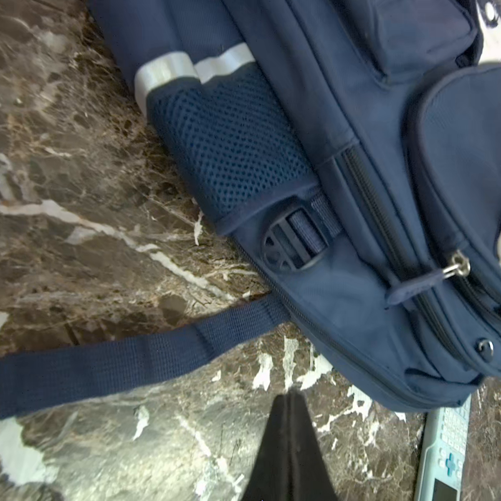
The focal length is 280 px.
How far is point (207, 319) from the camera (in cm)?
18.1
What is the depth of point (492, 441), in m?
0.440
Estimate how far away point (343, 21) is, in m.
0.137
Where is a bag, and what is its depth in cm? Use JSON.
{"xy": [345, 140], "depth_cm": 13.3}
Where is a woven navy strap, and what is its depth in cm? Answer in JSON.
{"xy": [39, 380], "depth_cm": 12.7}
